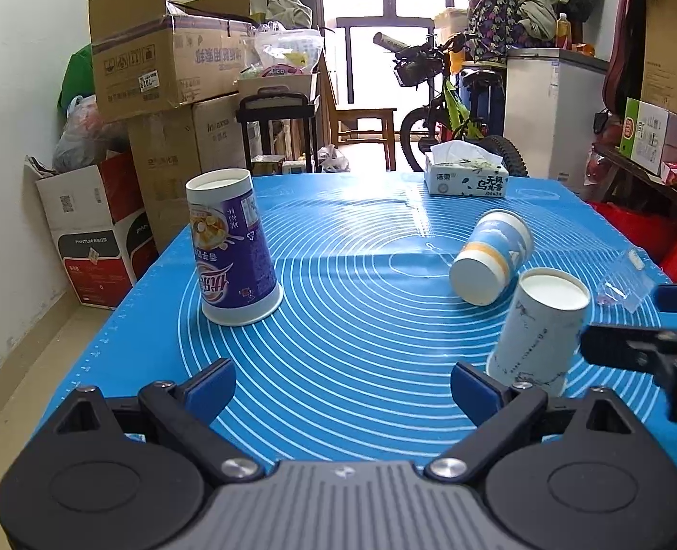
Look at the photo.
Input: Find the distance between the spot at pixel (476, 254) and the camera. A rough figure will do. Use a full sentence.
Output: The z-distance from the camera to the spot at pixel (476, 254) is 30 centimeters.
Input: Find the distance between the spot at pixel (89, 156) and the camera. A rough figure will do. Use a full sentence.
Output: The z-distance from the camera to the spot at pixel (89, 156) is 83 centimeters.
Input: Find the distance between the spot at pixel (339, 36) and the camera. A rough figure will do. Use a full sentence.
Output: The z-distance from the camera to the spot at pixel (339, 36) is 258 centimeters.
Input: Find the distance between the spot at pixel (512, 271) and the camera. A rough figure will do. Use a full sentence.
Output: The z-distance from the camera to the spot at pixel (512, 271) is 30 centimeters.
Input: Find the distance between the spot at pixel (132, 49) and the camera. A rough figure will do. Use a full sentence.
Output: The z-distance from the camera to the spot at pixel (132, 49) is 60 centimeters.
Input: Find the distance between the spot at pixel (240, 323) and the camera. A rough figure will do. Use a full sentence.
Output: The z-distance from the camera to the spot at pixel (240, 323) is 31 centimeters.
